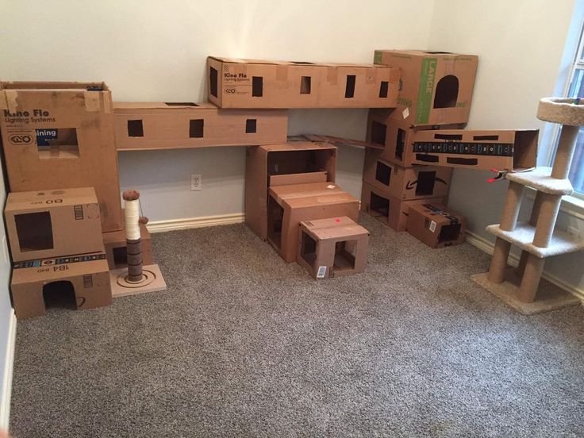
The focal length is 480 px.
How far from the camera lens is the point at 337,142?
10.8 ft

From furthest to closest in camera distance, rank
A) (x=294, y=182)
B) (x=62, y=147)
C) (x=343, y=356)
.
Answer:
(x=294, y=182) > (x=62, y=147) > (x=343, y=356)

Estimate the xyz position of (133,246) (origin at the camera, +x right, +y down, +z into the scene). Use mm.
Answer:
(-795, 137, 2396)

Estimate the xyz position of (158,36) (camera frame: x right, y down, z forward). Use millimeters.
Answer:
(-772, -1052, 2756)

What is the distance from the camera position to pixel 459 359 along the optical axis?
6.84 ft

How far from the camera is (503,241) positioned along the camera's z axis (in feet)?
8.54

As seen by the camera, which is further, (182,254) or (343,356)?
(182,254)

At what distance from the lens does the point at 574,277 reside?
2621 millimetres

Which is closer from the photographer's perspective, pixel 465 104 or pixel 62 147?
pixel 62 147

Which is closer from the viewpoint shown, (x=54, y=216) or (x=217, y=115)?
(x=54, y=216)

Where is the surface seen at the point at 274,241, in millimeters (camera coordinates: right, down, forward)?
(-108, 144, 3031)

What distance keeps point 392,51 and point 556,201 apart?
147cm

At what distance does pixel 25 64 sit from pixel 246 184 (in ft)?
4.75

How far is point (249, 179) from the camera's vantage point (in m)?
3.19

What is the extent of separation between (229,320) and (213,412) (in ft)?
1.89

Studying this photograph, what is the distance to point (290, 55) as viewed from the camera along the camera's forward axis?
3.11 meters

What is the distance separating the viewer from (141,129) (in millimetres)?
2645

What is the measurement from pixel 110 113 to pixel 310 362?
153 centimetres

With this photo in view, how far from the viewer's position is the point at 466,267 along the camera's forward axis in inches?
114

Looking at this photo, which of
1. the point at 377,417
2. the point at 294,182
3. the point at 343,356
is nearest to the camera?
the point at 377,417

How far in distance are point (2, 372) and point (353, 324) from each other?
56.9 inches

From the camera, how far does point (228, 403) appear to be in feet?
5.76

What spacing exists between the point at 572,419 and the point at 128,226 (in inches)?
81.7
